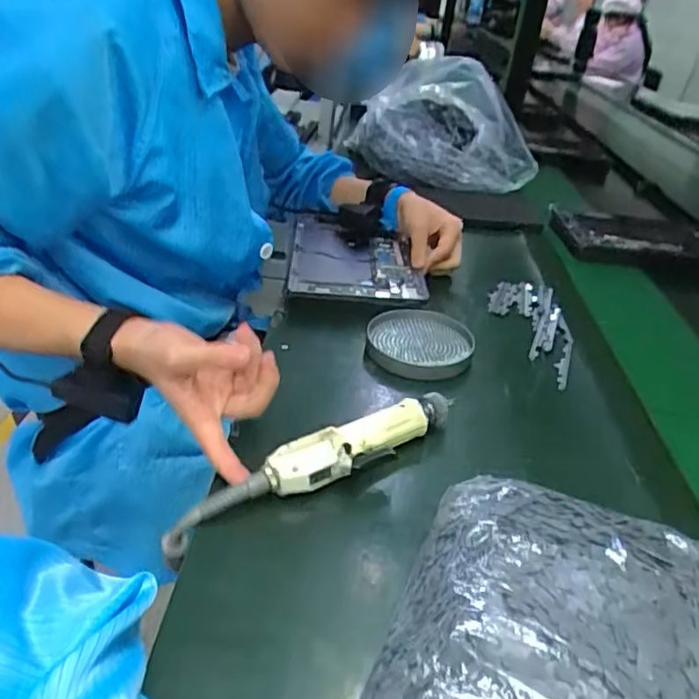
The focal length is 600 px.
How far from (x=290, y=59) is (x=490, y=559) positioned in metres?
0.692

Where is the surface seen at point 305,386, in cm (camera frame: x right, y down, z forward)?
(-4.4, 3.7, 60.1)

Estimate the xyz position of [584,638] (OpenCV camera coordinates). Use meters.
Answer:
(0.135, 0.166, 0.346)

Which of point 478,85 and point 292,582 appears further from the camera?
point 478,85

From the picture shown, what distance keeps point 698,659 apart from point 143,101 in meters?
0.596

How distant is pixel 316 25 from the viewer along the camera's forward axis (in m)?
0.640

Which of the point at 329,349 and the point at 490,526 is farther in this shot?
the point at 329,349

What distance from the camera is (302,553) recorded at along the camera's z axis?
1.365 ft

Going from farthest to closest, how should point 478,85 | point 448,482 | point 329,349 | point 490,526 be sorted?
point 478,85
point 329,349
point 448,482
point 490,526

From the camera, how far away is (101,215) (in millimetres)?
586

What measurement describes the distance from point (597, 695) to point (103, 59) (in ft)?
1.867

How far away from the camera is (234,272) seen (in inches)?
27.96

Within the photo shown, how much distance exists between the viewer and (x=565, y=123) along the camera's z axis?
5.345ft

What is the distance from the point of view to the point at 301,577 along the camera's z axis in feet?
1.304

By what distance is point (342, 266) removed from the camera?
0.792m

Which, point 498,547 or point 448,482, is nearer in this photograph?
point 498,547

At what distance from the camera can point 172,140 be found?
586 mm

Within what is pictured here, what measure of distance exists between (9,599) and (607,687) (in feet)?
0.999

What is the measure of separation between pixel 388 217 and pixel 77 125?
44.0 cm

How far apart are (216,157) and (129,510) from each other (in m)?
0.418

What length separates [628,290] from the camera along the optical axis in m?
0.818

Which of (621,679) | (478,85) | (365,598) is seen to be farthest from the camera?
(478,85)

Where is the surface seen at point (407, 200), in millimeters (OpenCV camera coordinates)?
(77, -200, 808)
